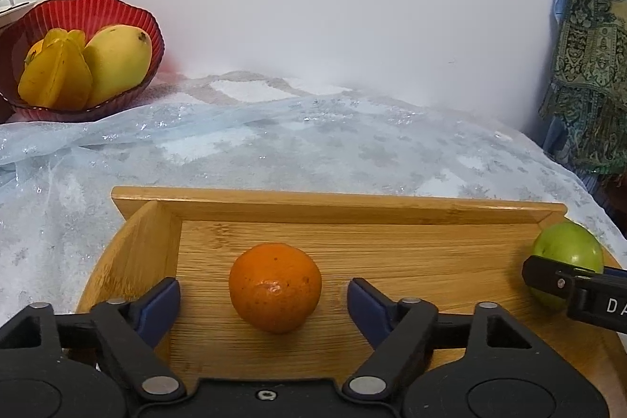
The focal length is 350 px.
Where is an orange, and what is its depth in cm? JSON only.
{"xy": [275, 287], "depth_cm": 14.1}
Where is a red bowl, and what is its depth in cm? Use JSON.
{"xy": [101, 13], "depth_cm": 38.6}
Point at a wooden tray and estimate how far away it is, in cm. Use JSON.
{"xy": [385, 207], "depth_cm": 21.4}
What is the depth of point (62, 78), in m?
0.280
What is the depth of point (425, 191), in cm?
28.1
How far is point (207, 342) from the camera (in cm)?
15.0
